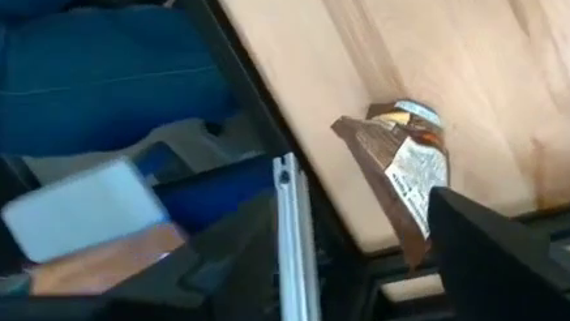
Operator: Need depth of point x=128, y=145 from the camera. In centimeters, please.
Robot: 69.9cm
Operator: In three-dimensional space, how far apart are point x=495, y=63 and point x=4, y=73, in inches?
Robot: 25.2in
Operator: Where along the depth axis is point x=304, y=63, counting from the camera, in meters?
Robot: 0.311m
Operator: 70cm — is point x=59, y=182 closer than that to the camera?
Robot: yes
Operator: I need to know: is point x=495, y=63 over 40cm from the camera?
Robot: no
